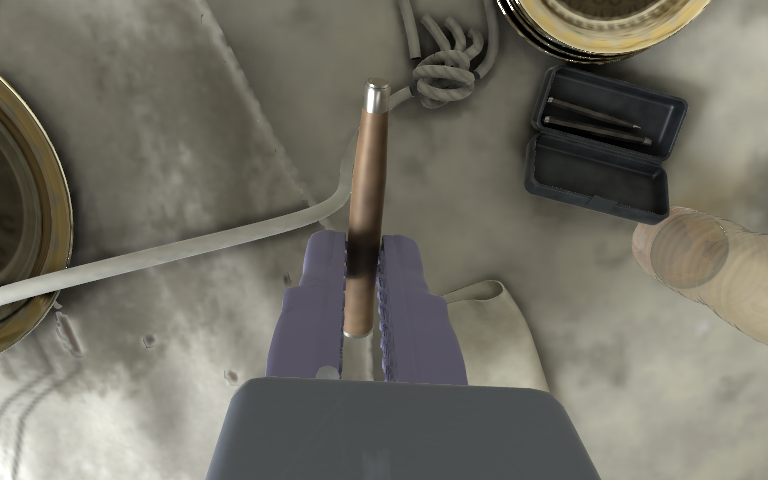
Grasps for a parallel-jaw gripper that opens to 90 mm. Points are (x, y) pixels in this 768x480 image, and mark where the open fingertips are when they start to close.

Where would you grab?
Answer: [[430, 117], [447, 11]]

